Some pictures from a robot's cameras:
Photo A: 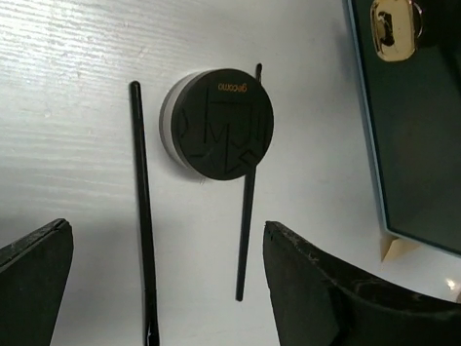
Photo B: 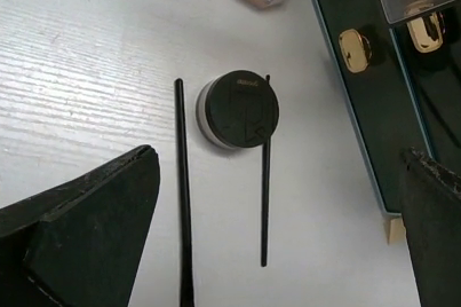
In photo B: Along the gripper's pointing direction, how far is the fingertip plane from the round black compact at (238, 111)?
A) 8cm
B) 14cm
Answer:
B
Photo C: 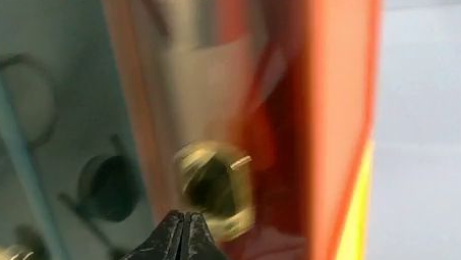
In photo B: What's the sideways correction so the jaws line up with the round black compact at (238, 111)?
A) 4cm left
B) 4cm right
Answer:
A
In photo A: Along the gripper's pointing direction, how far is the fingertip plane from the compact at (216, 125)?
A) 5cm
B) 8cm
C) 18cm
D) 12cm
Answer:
B
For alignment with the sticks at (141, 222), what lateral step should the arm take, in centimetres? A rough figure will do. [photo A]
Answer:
2cm left
